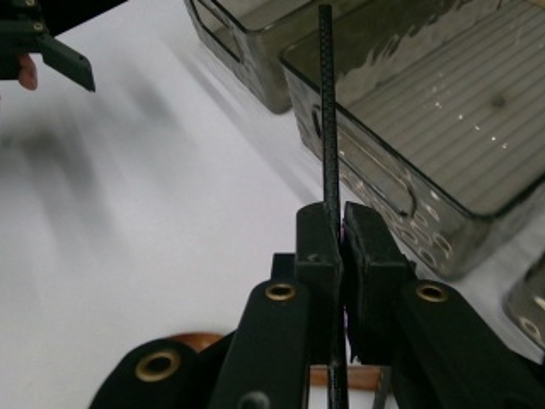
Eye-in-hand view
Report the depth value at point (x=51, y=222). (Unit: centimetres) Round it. 30 centimetres
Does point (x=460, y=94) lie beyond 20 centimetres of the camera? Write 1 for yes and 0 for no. 1
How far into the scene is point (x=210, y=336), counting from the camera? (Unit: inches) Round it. 8 inches
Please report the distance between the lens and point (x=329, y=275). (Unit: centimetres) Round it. 7 centimetres
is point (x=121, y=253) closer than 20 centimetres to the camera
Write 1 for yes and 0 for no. 0
